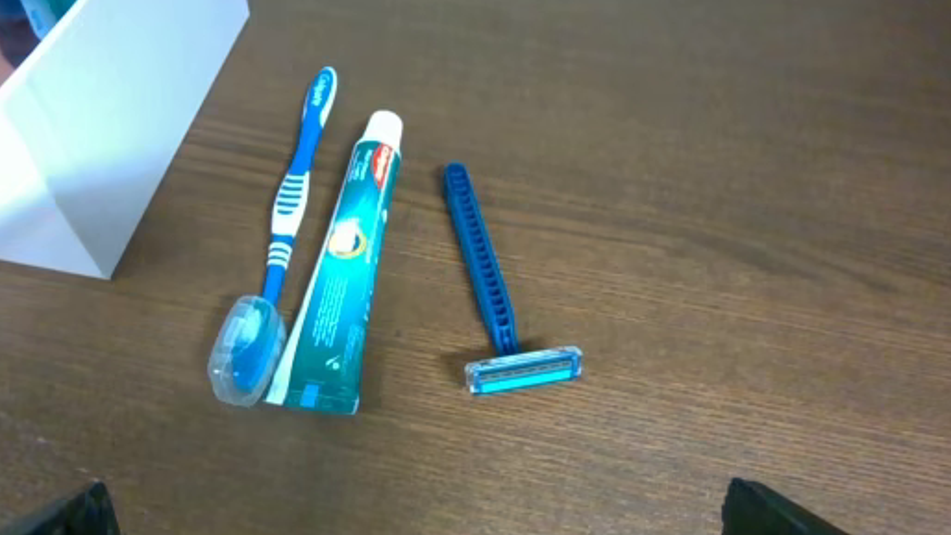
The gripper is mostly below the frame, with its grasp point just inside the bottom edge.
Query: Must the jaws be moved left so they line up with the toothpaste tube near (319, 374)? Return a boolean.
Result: true
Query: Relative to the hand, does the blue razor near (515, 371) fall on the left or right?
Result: right
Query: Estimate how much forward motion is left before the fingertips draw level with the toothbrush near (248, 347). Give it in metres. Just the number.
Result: 0.114
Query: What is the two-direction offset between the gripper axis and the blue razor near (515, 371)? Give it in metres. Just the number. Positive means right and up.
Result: [0.039, -0.044]
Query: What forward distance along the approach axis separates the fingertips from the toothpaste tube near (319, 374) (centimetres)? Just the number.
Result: 11.7
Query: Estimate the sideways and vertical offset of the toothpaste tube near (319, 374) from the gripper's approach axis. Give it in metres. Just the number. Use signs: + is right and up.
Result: [-0.032, -0.046]
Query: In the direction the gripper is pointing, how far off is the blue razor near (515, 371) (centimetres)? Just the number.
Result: 11.7
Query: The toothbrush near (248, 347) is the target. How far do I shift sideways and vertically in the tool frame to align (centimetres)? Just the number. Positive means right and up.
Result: [-5.6, -3.3]
